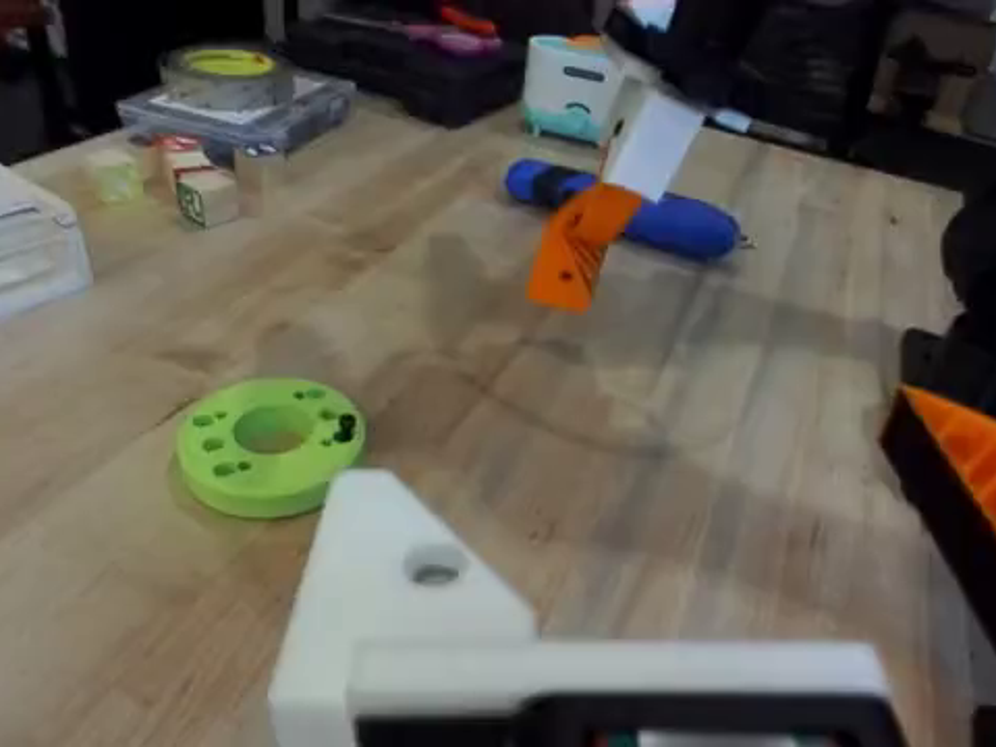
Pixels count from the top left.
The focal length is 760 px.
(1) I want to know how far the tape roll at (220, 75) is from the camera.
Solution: approx. 65.7cm
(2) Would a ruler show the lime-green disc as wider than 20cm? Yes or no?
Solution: no
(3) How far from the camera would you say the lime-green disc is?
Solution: approx. 39.4cm
